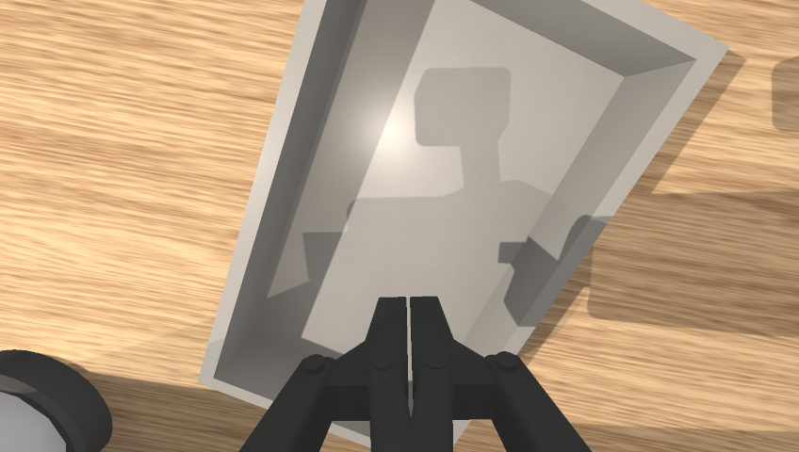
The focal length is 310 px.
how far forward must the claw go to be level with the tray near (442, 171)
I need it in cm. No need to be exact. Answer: About 5 centimeters.
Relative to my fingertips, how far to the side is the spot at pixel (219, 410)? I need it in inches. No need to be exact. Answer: 5 inches to the left, roughly.
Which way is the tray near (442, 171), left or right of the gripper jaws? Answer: Right, I think.
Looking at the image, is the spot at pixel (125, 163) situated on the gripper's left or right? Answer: Looks like left.
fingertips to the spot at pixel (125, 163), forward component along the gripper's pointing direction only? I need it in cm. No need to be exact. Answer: About 6 centimeters.
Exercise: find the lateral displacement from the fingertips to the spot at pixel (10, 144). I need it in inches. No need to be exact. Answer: 7 inches to the left.
